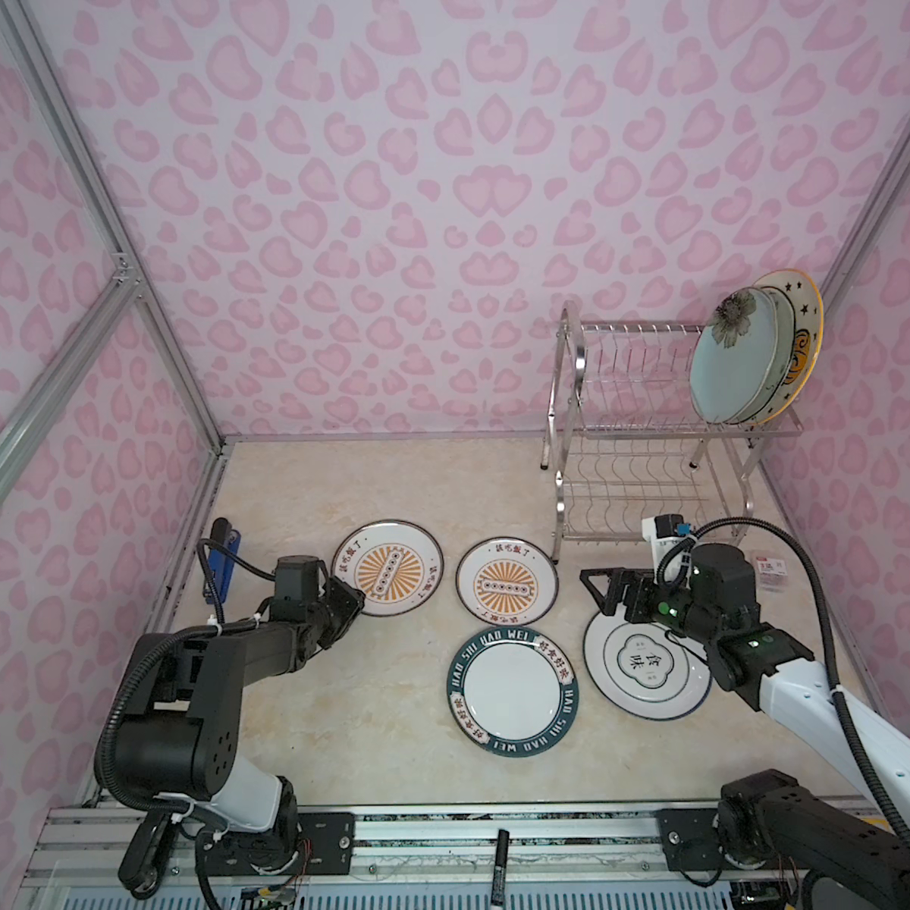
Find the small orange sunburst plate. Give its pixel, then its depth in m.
(509, 581), 0.998 m
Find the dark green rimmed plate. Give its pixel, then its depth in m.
(510, 693), 0.868 m
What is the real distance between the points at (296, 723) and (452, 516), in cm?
45.0
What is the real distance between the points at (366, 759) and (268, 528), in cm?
47.1
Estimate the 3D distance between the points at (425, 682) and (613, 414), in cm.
69.1
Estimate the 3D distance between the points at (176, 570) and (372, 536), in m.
0.38
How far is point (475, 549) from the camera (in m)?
1.03
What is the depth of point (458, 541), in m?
1.06
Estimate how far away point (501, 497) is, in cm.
112.6
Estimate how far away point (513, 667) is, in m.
0.90
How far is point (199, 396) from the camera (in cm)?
117.5
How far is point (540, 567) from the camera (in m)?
1.02
